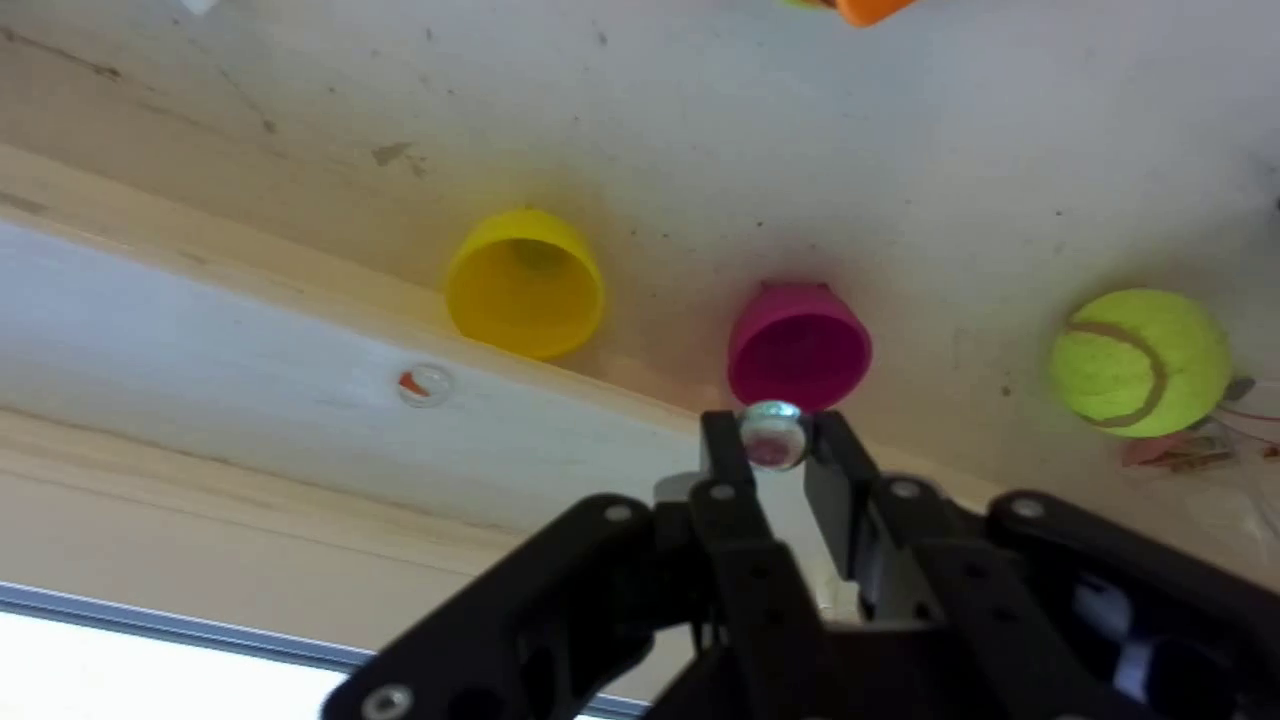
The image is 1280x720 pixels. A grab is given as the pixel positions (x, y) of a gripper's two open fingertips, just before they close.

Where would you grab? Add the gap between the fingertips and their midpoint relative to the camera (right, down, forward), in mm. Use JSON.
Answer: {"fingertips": [[1036, 409], [1233, 290]], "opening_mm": 85, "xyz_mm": [204, -4, 309]}

